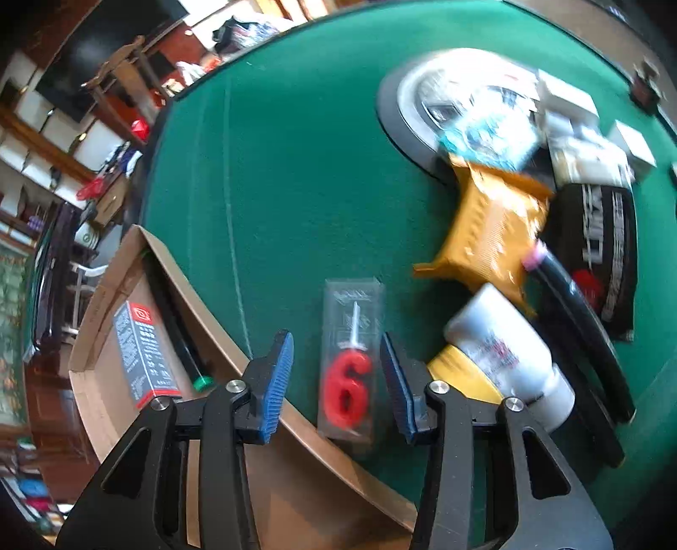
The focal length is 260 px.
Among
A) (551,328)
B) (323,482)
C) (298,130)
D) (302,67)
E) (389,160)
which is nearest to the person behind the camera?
(551,328)

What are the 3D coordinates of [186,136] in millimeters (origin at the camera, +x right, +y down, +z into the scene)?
(-215, -203, 296)

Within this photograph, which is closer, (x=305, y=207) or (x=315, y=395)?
(x=315, y=395)

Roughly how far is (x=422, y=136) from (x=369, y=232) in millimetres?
92

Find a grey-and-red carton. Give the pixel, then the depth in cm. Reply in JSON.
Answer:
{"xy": [142, 351], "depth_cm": 15.1}

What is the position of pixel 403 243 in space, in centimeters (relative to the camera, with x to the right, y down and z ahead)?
(4.1, -2.0, 15.5)

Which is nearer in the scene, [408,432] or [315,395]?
[408,432]

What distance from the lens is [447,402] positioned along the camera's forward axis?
0.068 metres

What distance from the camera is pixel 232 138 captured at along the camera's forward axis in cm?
24.8

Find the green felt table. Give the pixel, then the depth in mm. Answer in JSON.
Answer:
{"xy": [288, 178], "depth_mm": 200}

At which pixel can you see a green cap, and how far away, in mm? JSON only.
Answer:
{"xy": [204, 383], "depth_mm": 150}

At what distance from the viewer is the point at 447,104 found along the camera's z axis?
6.91 inches

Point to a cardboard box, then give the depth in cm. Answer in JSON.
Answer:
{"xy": [127, 406], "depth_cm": 17.0}

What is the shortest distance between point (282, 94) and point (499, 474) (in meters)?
0.355

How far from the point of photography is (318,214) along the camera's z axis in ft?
0.590

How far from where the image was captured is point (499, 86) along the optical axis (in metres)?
0.165

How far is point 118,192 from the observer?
1565 mm

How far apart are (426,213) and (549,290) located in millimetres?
90

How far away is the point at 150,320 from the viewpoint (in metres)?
0.178

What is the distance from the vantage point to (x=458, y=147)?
13.9cm

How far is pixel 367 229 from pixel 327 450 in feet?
0.433
